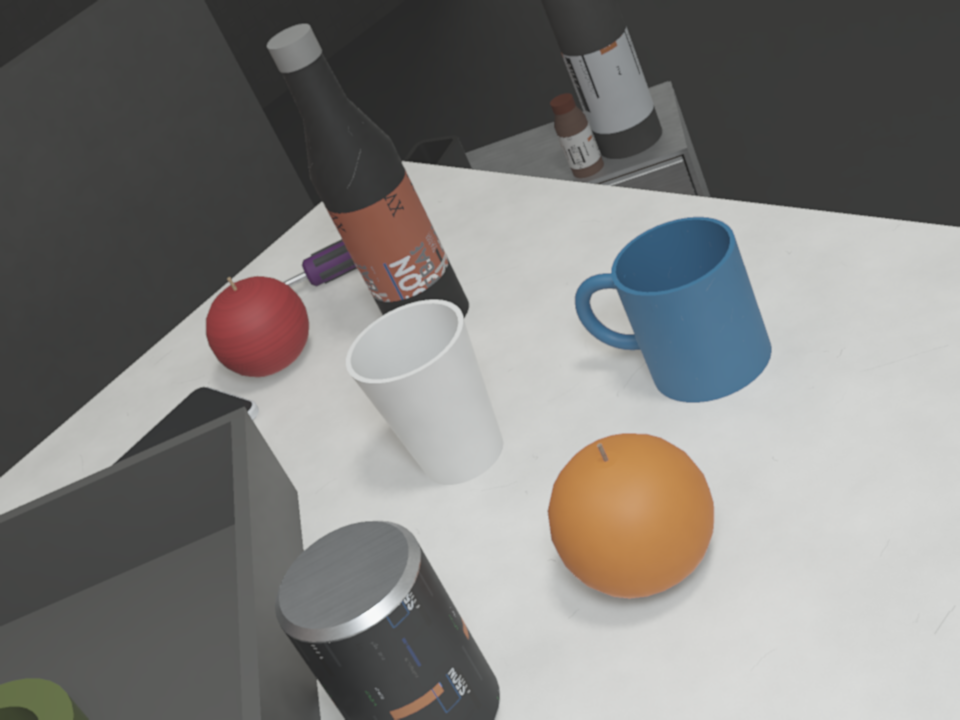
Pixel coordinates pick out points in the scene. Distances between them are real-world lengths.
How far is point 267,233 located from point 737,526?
2.534 feet

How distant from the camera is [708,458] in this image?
780 mm

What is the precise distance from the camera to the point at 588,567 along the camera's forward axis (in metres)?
0.68

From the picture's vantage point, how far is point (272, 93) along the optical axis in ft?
12.01

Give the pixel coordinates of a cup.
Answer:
(432, 394)

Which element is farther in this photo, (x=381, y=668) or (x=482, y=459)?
(x=482, y=459)

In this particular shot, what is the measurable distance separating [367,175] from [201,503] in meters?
0.24

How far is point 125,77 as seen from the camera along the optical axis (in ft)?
4.11

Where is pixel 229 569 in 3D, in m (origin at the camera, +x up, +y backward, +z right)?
(-0.129, -0.863, -0.155)

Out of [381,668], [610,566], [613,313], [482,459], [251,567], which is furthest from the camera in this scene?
[613,313]

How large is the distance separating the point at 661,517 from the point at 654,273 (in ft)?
0.71

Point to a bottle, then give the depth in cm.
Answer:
(364, 185), 91.1 cm

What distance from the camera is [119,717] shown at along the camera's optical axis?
2.608 ft

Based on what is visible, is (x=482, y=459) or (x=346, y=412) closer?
(x=482, y=459)

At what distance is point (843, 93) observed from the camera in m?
2.59

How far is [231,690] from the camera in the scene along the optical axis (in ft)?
2.55

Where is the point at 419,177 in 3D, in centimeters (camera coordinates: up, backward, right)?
(15.5, -119.1, -5.2)

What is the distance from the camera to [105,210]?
1.26m

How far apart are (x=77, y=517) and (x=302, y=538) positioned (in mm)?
143
